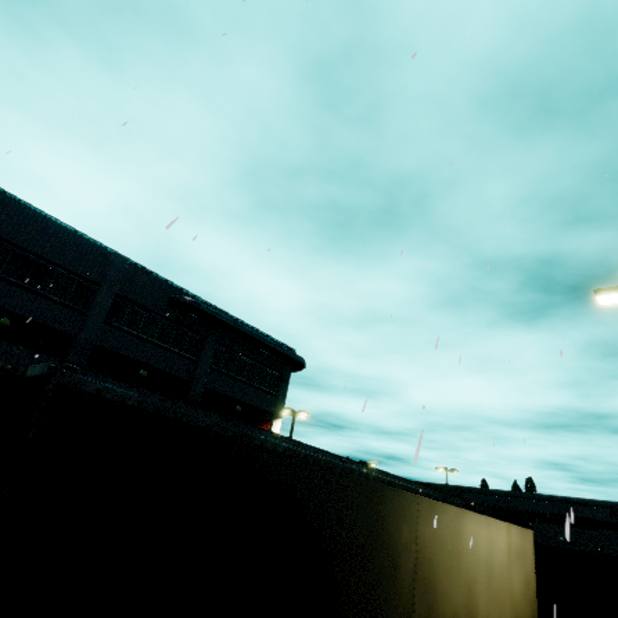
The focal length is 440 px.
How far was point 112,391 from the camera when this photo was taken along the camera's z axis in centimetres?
491

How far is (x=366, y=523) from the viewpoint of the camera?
800cm

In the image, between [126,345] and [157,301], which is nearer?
[126,345]

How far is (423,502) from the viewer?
377 inches

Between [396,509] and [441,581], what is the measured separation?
229 centimetres

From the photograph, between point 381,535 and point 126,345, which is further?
point 126,345

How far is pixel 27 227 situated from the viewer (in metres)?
23.8

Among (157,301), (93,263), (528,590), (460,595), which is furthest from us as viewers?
(157,301)

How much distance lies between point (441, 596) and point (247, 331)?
2486 centimetres

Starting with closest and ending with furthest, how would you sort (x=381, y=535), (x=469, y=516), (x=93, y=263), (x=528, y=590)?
(x=381, y=535) < (x=469, y=516) < (x=528, y=590) < (x=93, y=263)

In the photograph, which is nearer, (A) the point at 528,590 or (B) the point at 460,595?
(B) the point at 460,595

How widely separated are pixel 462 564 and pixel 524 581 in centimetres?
434

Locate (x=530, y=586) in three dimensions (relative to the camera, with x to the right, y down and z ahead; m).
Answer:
(6.44, 8.02, 13.49)

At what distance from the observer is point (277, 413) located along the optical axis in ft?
117

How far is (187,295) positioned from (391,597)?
2556 cm

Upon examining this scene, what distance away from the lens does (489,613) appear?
440 inches

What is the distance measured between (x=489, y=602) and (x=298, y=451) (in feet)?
26.1

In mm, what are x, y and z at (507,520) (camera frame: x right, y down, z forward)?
(5630, 5924, 12972)

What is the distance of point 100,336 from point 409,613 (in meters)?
22.8

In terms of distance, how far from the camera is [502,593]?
11.9 metres

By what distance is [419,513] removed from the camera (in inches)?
369

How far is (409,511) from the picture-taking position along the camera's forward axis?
9107 mm

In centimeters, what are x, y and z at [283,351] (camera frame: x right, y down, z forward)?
(-203, 322, 3554)
